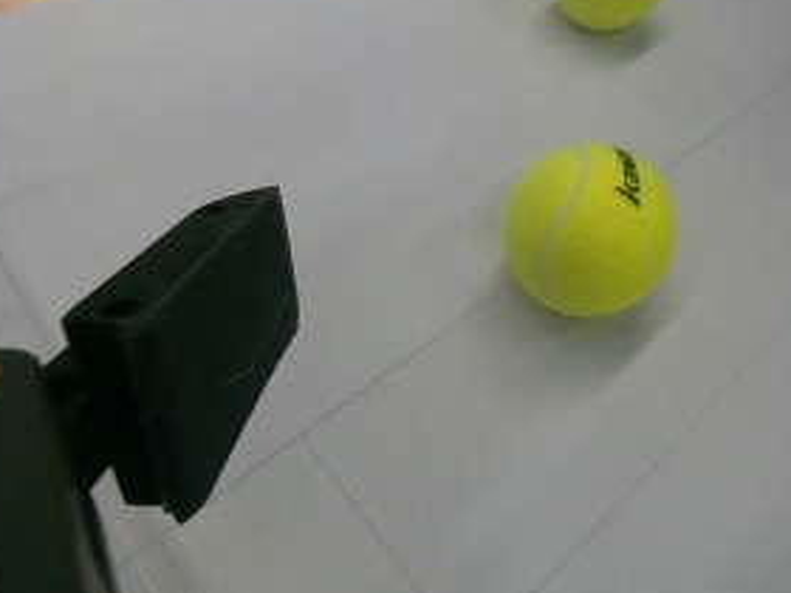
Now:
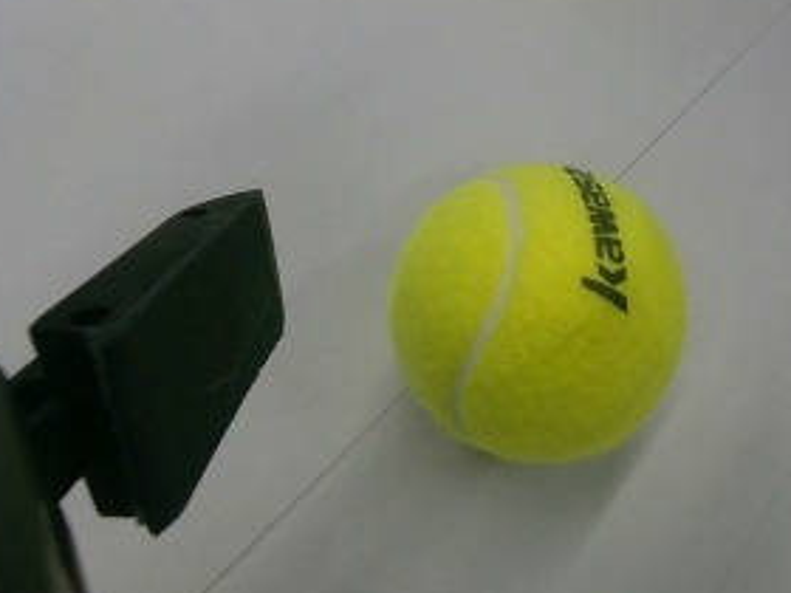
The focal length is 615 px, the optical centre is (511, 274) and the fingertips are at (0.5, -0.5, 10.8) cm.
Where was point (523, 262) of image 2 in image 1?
[585, 177]
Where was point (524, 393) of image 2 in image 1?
[581, 244]
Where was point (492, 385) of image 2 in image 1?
[564, 238]
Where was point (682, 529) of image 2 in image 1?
[673, 386]
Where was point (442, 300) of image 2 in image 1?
[542, 196]
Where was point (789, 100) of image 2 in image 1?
[763, 152]
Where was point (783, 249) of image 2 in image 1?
[753, 239]
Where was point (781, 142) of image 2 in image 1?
[755, 177]
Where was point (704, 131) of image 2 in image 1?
[702, 165]
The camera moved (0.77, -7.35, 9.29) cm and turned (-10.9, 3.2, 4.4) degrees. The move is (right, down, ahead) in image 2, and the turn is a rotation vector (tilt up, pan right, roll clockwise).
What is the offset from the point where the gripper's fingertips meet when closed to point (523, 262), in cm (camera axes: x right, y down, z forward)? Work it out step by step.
In image 1: (585, 177)
Lens distortion: small
Without the rotation = (585, 177) rotated by (10.9, -3.2, -4.4) degrees = (541, 48)
Disparity in y = 48 − 262 = -214 px
Pixels from centre = 48 − 274 = -226 px
Depth = (focal length × move down − pixels from centre × move ahead) / disparity = (615 × (-7.35) − (-226) × 9.29) / (-214) = (-4520.25 − (-2099.54)) / (-214) = -2420.71 / (-214) = 11.3 cm
Right of the camera = (x − centre x) × depth / focal length = (523 − 511) × 11.3 / 615 = 0.2 cm
Down from the camera = (y − centre y) × depth / focal length = (262 − 274) × 11.3 / 615 = -0.2 cm
From the fingertips = (right, down, depth) − fingertips = (0.2, -0.2, 11.3) − (0.5, -0.5, 10.8) = (-0.3, 0.3, 0.5) cm
Between the fingers? yes
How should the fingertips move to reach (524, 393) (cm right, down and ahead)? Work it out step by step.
In image 1: (581, 244)
Lens distortion: small
Without the rotation = (581, 244) rotated by (10.9, -3.2, -4.4) degrees = (541, 121)
Disparity in y = 121 − 393 = -272 px
Pixels from centre = 121 − 274 = -153 px
Depth = (focal length × move down − pixels from centre × move ahead) / disparity = (615 × (-7.35) − (-153) × 9.29) / (-272) = (-4520.25 − (-1421.37)) / (-272) = -3098.88 / (-272) = 11.4 cm
Right of the camera = (x − centre x) × depth / focal length = (524 − 511) × 11.4 / 615 = 0.2 cm
Down from the camera = (y − centre y) × depth / focal length = (393 − 274) × 11.4 / 615 = 2.2 cm
From the fingertips = (right, down, depth) − fingertips = (0.2, 2.2, 11.4) − (0.5, -0.5, 10.8) = (-0.3, 2.7, 0.6) cm
Between the fingers? no
